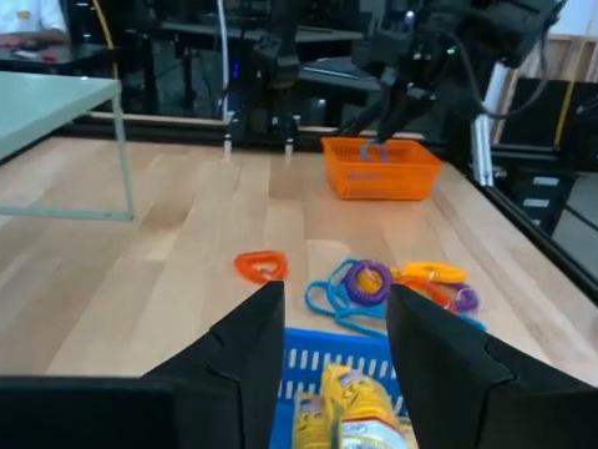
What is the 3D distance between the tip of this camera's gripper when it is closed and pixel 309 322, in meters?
0.235

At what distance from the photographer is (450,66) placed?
19.02 inches

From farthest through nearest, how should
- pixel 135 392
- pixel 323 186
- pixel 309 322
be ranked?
pixel 323 186 > pixel 309 322 > pixel 135 392

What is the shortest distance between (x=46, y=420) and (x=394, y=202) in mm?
537

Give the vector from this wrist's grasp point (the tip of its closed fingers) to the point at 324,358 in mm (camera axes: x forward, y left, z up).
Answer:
(141, -7, -63)

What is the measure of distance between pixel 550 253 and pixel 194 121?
0.636 metres

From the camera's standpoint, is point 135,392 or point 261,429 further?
point 261,429

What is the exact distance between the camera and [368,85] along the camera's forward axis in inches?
39.92

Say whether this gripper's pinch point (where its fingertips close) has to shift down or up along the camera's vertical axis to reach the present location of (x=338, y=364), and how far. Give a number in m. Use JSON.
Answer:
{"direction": "down", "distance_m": 0.066}

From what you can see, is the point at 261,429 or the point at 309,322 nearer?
the point at 261,429

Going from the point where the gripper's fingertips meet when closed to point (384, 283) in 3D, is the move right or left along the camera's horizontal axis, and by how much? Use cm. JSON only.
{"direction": "right", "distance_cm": 6.9}

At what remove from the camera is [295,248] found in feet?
1.422

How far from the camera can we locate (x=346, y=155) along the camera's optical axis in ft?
2.083

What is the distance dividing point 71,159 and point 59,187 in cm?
12.2

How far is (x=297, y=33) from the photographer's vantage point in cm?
64.9

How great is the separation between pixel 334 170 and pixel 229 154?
22.6 cm

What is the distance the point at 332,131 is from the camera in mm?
752

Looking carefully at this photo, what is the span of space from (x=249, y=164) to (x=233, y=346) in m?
0.605

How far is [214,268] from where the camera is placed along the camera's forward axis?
39.7cm

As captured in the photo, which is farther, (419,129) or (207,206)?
(419,129)

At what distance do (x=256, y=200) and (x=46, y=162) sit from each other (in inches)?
14.18

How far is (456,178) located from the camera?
66.5 centimetres

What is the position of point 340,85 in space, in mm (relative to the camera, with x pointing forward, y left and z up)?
(1067, -109, 366)

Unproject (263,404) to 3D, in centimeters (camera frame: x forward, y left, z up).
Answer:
(7.6, 0.7, -3.4)

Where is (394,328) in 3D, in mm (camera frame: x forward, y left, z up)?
(98, -23, -25)

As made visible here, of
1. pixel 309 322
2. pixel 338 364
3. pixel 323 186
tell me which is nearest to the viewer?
pixel 338 364

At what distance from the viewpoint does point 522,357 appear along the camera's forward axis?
0.067 metres
